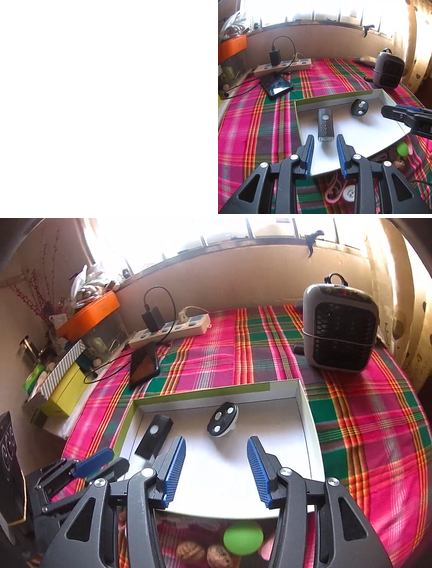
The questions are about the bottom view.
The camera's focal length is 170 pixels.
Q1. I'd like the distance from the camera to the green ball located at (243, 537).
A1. I'd say 10.2 cm.

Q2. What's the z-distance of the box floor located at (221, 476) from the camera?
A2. Approximately 17.0 cm.

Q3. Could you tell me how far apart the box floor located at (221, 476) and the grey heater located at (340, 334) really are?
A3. Around 23.7 cm, point to point.

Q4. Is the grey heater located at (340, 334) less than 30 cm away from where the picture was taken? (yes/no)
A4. Yes.

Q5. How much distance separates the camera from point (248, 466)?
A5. Somewhere near 17.0 cm.

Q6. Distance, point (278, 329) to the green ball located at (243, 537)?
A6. 37.3 cm or so.

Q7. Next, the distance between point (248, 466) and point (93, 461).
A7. About 17.4 cm, straight-line.

